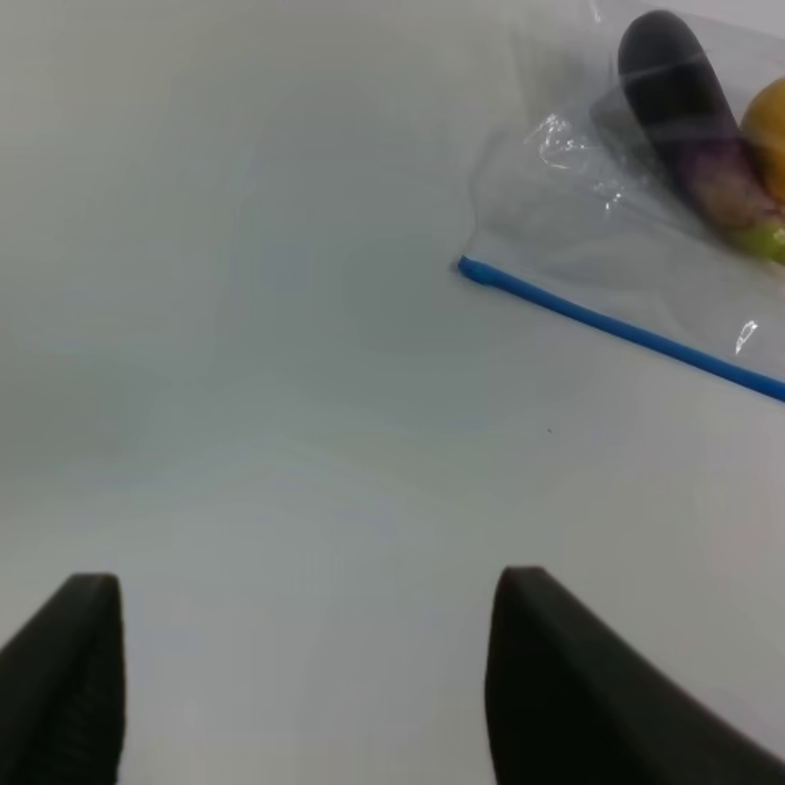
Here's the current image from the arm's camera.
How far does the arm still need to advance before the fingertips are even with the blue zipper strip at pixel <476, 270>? Around 353 mm forward.
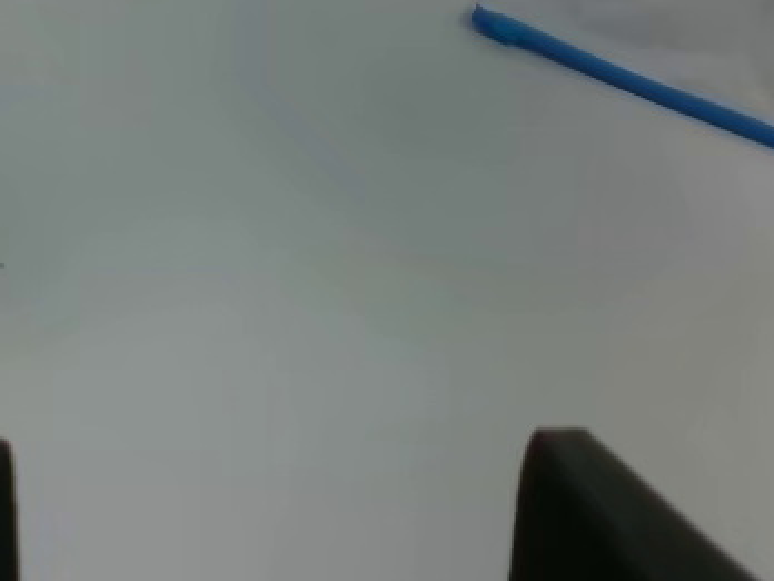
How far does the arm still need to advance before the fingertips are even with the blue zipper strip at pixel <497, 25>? Around 353 mm forward.
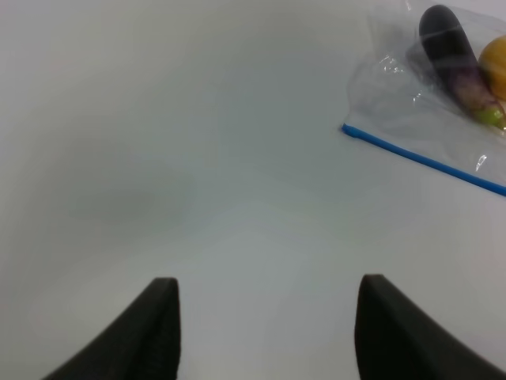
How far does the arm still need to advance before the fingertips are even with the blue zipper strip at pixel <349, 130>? Around 354 mm forward.
